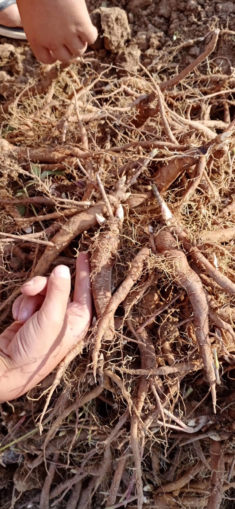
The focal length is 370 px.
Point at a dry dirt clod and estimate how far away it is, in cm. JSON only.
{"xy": [112, 27], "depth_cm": 43.1}
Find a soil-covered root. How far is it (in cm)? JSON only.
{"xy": [194, 297], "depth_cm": 32.0}
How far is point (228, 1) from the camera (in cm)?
42.7
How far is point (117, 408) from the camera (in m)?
0.382
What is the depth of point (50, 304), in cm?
31.2
